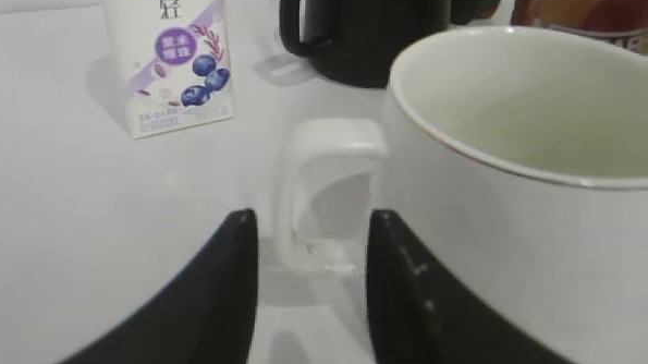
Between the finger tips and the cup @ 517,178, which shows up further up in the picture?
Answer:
The cup @ 517,178.
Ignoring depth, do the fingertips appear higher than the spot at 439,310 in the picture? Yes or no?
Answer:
Yes.
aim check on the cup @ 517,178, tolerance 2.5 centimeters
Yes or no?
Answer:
No.
